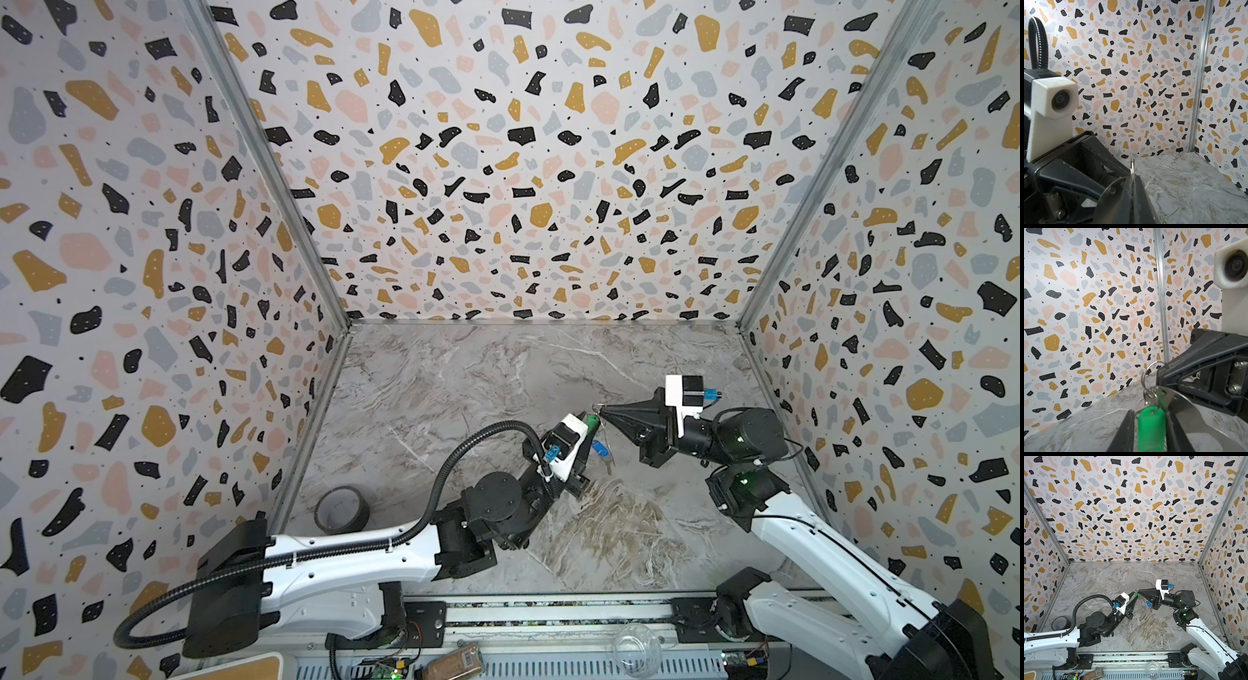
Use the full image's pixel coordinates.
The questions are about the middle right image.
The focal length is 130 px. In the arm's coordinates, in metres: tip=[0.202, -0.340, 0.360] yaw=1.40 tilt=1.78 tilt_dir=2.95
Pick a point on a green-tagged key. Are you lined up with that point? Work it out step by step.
Green-tagged key: at (1150, 429)
Going straight down, the gripper lands at: (1148, 418)
Error right in the image ≈ 0.002 m
Error up in the image ≈ -0.008 m
Image right, in the arm's axes = (cos(yaw), sin(yaw)) = (cos(1.40), sin(1.40)) = (0.170, 0.985)
Image up, in the arm's axes = (-sin(yaw), cos(yaw)) = (-0.985, 0.170)
Move = error right × image right + error up × image up = 0.002 × (0.170, 0.985) + (-0.008) × (-0.985, 0.170) = (0.008, 0.001) m
Goal = tip + move = (0.202, -0.340) + (0.008, 0.001) = (0.210, -0.339) m
Length of the move = √(0.008² + 0.001²) = 0.008 m
Lined up (within 0.02 m)? 0.008 < 0.02, so yes
